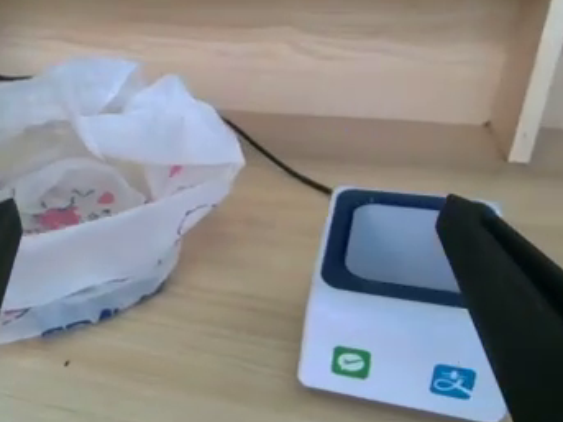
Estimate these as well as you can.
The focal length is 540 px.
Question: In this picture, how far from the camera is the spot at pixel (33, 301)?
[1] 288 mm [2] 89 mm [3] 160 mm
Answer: [1]

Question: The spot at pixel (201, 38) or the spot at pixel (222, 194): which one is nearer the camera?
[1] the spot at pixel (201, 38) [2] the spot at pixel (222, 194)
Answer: [2]

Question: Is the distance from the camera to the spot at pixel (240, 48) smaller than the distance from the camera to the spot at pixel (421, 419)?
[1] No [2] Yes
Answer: [1]

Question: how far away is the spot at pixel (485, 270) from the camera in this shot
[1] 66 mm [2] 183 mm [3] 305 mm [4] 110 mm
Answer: [4]

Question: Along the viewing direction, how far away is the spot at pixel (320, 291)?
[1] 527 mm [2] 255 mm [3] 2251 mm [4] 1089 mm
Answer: [2]

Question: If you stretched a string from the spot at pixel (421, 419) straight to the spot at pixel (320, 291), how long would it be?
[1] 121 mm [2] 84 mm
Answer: [2]

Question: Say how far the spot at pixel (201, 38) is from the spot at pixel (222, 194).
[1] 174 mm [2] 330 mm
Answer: [2]

